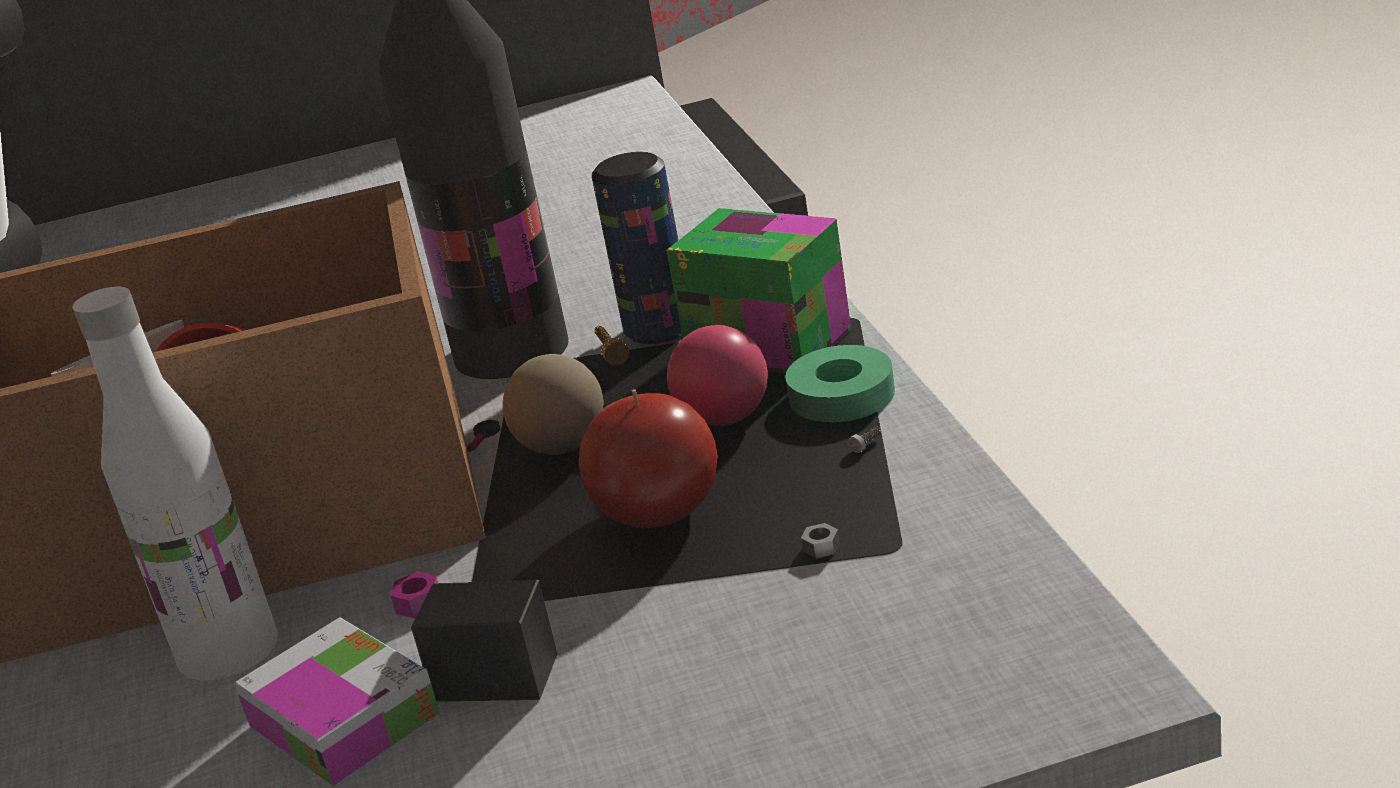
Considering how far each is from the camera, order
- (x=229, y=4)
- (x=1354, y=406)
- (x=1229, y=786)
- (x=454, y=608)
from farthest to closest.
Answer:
(x=1354, y=406), (x=1229, y=786), (x=229, y=4), (x=454, y=608)

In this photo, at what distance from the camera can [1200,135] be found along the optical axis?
11.621 ft

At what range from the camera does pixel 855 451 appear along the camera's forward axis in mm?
1105

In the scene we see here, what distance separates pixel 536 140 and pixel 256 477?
75.5 cm

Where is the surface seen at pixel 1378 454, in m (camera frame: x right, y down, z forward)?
(0.954, 0.085, 2.449)

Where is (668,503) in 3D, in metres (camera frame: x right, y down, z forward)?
(-0.019, 0.065, 1.030)

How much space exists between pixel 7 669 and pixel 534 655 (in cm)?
34.8

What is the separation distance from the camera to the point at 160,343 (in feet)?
3.61

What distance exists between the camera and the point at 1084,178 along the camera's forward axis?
3.45m

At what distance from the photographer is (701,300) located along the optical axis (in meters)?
1.22

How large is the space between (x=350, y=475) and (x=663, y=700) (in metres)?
0.26

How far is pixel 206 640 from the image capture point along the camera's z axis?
3.245 feet

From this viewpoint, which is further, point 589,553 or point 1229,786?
point 1229,786

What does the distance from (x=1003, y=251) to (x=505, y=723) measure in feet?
7.96

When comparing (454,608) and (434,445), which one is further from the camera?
(434,445)

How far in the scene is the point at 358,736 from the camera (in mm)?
905

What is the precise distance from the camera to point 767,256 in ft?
3.85
